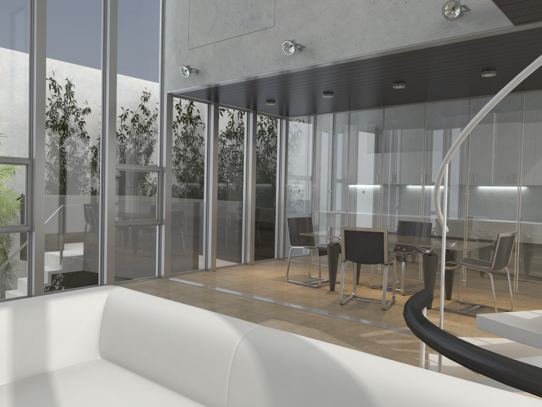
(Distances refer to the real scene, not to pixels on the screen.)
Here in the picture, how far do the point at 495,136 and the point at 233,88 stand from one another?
367 cm

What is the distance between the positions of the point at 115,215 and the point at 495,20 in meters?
4.93

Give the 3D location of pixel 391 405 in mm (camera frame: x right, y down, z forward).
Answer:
(390, 651, 1514)

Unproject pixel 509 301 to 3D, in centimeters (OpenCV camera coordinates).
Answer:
(298, 122, 587)

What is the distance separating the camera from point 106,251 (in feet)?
20.1

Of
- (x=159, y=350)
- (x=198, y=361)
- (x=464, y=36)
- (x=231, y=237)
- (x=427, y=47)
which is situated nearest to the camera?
(x=198, y=361)

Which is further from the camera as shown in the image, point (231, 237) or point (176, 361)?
point (231, 237)

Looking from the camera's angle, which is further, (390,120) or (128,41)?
(390,120)

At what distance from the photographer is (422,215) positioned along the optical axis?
718 cm

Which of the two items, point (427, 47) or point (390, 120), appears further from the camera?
point (390, 120)

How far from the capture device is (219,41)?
6030 millimetres

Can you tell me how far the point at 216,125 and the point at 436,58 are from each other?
3.74 m

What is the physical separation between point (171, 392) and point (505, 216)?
5.64 meters

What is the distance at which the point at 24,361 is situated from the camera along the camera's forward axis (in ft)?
7.60

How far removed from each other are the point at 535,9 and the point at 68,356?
12.8 feet

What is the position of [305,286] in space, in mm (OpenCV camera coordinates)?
(473, 1148, 6504)

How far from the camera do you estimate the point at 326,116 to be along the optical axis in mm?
8249

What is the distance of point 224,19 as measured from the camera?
597 cm

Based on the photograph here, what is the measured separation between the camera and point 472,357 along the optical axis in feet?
6.16

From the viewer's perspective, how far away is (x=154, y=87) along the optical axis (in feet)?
22.0

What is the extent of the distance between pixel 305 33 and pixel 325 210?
3.75m

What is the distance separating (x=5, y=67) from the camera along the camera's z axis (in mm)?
5211

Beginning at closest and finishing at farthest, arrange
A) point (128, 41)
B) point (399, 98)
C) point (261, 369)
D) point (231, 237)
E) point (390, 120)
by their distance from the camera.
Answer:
point (261, 369)
point (128, 41)
point (399, 98)
point (390, 120)
point (231, 237)
